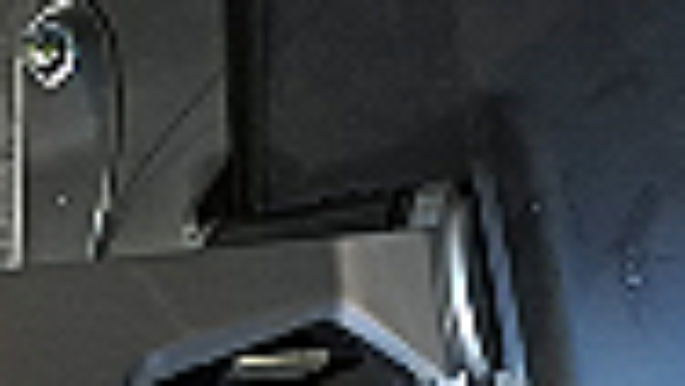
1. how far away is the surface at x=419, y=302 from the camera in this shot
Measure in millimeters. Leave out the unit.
296
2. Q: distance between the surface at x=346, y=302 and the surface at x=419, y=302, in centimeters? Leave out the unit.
5.8
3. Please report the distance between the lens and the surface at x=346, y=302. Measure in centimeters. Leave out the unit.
24.9
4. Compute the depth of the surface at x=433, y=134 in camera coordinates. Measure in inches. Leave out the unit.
17.7
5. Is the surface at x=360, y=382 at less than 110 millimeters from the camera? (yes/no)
no
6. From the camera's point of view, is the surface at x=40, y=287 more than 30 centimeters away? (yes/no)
no
